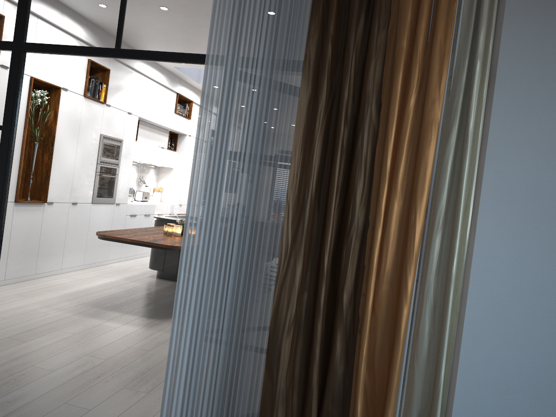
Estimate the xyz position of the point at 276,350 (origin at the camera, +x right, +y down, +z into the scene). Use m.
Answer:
(-0.01, 0.68, 2.13)

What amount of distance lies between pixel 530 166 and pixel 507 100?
0.31m

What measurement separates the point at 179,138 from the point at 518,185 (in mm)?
8370

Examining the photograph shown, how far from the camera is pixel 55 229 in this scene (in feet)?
20.4

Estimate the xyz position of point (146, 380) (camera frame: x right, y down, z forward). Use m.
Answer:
(-0.93, 1.30, 3.40)

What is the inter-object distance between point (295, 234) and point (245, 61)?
0.90m

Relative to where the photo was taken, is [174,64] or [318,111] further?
[174,64]

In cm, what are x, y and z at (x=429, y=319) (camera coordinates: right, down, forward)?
(67, 54, 212)

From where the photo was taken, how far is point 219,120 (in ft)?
7.94

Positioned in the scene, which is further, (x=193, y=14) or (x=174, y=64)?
(x=174, y=64)

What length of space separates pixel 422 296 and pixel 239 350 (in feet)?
2.97

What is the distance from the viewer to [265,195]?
2.35 metres

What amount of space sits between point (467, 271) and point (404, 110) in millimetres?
805

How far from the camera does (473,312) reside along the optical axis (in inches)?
85.2

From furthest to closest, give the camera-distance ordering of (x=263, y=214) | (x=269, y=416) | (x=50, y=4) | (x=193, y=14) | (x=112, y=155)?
(x=112, y=155) > (x=50, y=4) > (x=193, y=14) > (x=263, y=214) > (x=269, y=416)

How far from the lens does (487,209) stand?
7.09 ft

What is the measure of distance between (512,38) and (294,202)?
1224mm

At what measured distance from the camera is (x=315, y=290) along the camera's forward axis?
2188 mm

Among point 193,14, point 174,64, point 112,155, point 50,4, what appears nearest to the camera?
point 193,14

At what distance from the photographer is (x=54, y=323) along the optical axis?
14.3 feet

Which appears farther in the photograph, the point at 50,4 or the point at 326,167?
the point at 50,4

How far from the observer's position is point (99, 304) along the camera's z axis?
519 cm

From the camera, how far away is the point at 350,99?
2.23 meters
